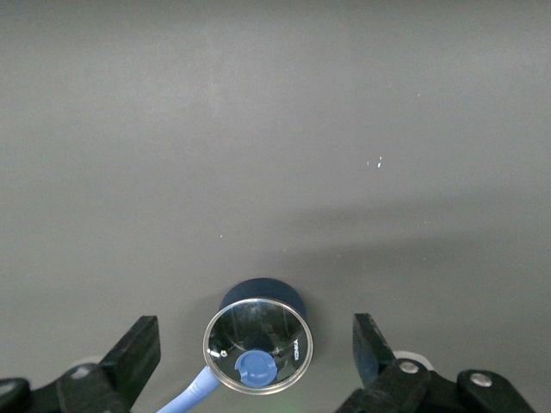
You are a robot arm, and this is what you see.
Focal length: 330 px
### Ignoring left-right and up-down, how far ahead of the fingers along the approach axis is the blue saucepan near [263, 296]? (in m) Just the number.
0.345

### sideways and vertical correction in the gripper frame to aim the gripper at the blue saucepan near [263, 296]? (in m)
left by 0.013 and down by 0.102

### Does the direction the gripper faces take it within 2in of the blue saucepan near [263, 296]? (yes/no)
No

